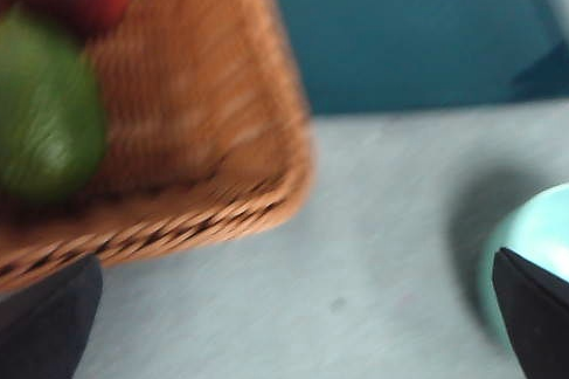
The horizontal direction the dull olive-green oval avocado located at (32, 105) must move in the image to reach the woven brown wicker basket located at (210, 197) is right.
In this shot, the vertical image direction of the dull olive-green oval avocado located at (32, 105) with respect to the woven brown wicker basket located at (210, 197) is up.
